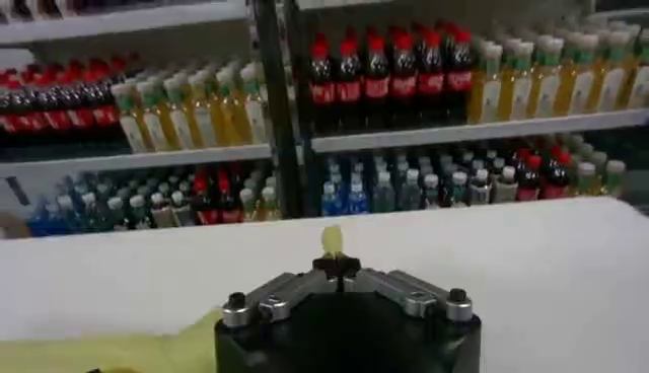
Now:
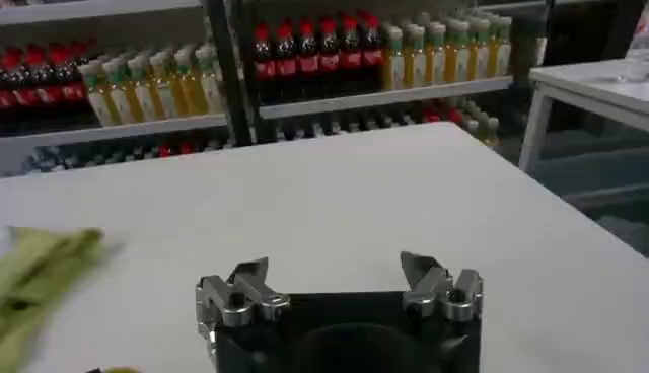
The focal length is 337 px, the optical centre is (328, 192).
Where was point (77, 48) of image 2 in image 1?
[117, 64]
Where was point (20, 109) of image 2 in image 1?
[52, 133]
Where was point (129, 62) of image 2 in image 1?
[165, 82]
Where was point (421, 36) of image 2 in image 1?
[527, 55]
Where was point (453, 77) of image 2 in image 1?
[567, 108]
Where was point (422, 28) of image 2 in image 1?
[529, 44]
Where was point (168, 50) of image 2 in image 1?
[211, 68]
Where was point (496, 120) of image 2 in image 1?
[621, 164]
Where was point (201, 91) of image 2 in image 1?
[244, 118]
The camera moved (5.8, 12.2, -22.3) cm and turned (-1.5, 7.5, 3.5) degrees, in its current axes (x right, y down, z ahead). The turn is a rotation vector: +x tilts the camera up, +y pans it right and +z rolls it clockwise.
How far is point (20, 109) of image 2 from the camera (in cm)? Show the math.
Same point in image 1: (52, 133)
Lens distortion: small
Without the rotation = (52, 133) rotated by (1.5, -7.5, -3.5) degrees = (-37, 136)
Shift in x = -37 - 20 = -57 px
Pixels from centre = -37 - 328 = -365 px
Depth = (focal length · move right - pixels from centre · move ahead) / shift = (337 · 5.8 - (-365) · (-22.3)) / (-57) = (1954.6 - 8139.5) / (-57) = -6184.9 / (-57) = 108.5 cm
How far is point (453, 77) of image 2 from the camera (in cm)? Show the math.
Same point in image 1: (567, 108)
Lens distortion: small
Without the rotation = (567, 108) rotated by (1.5, -7.5, -3.5) degrees = (502, 93)
Shift in x = 502 - 453 = 49 px
Pixels from centre = 502 - 328 = 174 px
Depth = (focal length · move right - pixels from centre · move ahead) / shift = (337 · 5.8 - 174 · (-22.3)) / 49 = (1954.6 - (-3880.2)) / 49 = 5834.8 / 49 = 119.1 cm
